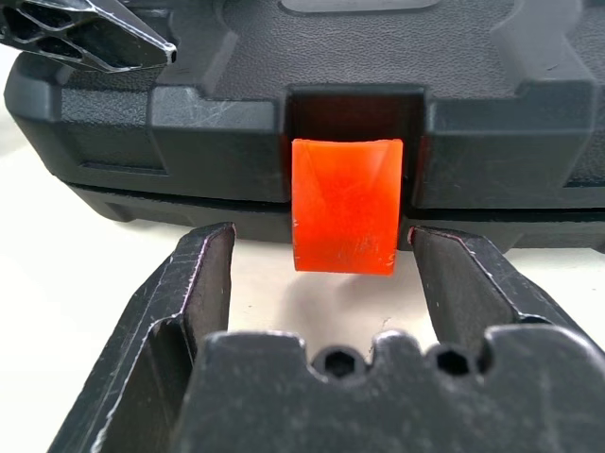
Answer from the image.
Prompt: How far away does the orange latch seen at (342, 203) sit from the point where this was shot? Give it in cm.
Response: 9.6

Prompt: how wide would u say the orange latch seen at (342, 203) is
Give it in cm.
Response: 2.7

